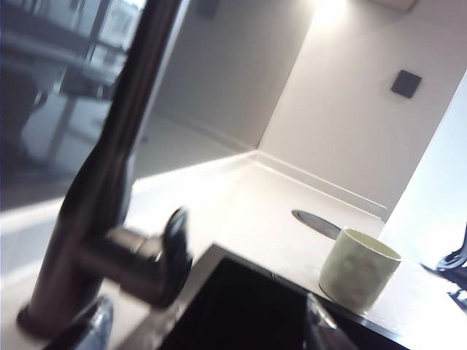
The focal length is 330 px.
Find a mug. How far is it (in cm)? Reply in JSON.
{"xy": [360, 264], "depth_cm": 45.5}
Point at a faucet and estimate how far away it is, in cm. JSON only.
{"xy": [91, 249], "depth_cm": 20.5}
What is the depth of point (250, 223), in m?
0.631
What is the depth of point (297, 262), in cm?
54.1
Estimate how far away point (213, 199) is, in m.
0.685
